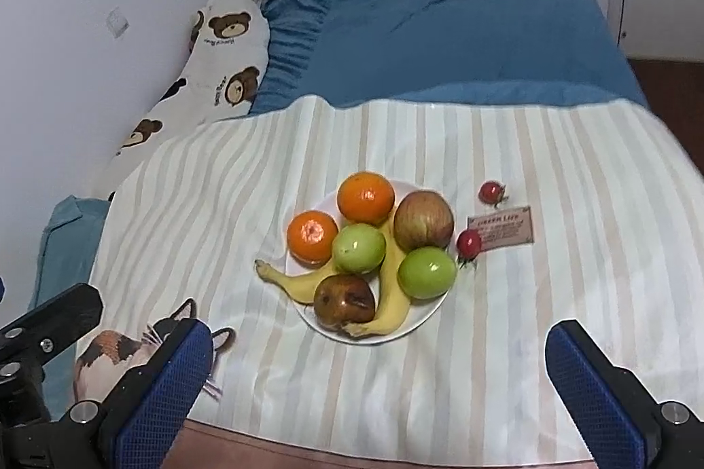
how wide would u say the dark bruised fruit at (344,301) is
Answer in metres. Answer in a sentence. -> The dark bruised fruit at (344,301) is approximately 0.063 m in width.
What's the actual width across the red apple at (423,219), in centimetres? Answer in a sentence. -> The real width of the red apple at (423,219) is roughly 6.5 cm.
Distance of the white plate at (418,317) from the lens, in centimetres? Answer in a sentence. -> The camera sees the white plate at (418,317) at a depth of 42.8 cm.
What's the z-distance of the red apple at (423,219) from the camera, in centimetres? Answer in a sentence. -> The red apple at (423,219) has a depth from the camera of 43.2 cm.
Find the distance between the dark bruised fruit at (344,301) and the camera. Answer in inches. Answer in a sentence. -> Along the camera's viewing axis, the dark bruised fruit at (344,301) is 16.2 in out.
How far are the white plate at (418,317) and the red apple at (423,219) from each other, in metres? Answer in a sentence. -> A string stretched from the white plate at (418,317) to the red apple at (423,219) would measure 0.103 m.
